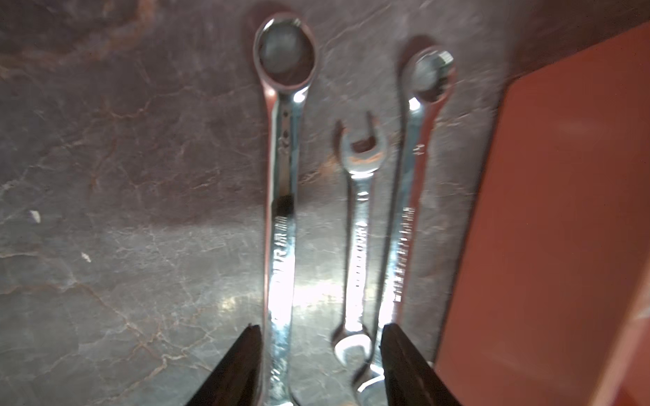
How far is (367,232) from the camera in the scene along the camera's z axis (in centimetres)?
14.8

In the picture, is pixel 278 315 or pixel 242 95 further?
pixel 278 315

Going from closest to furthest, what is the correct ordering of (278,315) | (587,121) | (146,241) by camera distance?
(587,121), (146,241), (278,315)

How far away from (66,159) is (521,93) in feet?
0.801

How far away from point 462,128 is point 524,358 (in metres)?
0.118

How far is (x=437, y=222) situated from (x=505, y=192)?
40mm

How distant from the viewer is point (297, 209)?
0.464 ft

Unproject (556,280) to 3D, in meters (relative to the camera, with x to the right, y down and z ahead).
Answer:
(0.100, 0.031, 0.103)

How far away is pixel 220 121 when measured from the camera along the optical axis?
4.90 inches

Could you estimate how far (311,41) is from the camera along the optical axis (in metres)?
0.122

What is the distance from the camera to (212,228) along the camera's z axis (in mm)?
135

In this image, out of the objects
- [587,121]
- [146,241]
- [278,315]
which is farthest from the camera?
[278,315]

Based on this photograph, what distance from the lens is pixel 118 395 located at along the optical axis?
14.7 cm

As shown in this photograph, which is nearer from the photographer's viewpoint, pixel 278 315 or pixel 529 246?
pixel 529 246

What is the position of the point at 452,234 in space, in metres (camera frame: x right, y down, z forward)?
(0.087, 0.020, 0.162)

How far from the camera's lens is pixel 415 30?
0.131m

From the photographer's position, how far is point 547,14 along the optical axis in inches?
5.57

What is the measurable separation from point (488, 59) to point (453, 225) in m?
0.096

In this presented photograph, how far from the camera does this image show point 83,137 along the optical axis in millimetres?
115

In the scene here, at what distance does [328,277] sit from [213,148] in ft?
0.329

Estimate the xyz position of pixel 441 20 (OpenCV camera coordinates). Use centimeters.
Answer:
(6.5, -9.6, 13.2)

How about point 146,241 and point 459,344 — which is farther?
point 459,344

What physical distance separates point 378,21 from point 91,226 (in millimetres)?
186
